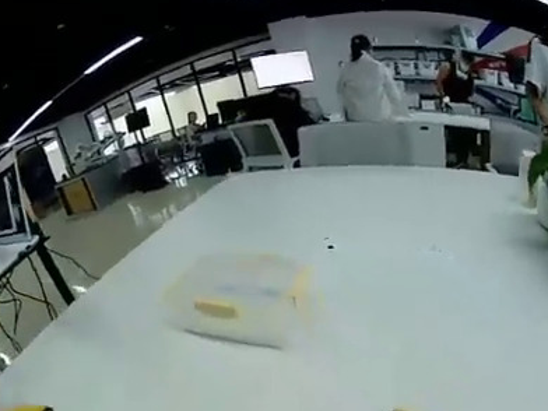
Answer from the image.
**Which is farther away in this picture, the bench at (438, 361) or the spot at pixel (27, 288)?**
The spot at pixel (27, 288), by depth.

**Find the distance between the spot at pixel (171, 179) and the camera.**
I'd estimate 521.0 centimeters.

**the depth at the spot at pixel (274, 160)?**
That's 223.2 centimeters.

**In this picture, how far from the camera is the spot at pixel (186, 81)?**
It's 569.2 centimeters away.

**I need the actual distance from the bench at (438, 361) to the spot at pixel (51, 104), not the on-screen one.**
That's roughly 696.6 centimeters.

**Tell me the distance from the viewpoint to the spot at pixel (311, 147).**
114.2 centimeters.

